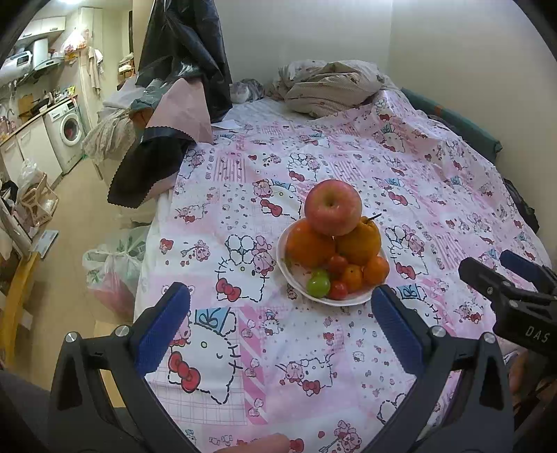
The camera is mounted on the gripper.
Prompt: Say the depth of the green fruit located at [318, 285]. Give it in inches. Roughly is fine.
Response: 11 inches or so.

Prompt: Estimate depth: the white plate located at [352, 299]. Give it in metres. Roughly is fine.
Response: I'd estimate 0.30 metres.

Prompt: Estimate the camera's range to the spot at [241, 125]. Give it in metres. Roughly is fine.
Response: The depth is 0.83 metres.

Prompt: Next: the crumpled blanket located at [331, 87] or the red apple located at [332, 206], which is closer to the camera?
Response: The red apple.

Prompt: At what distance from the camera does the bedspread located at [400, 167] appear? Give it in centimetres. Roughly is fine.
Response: Around 64 centimetres.

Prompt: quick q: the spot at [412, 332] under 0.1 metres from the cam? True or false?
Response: True.

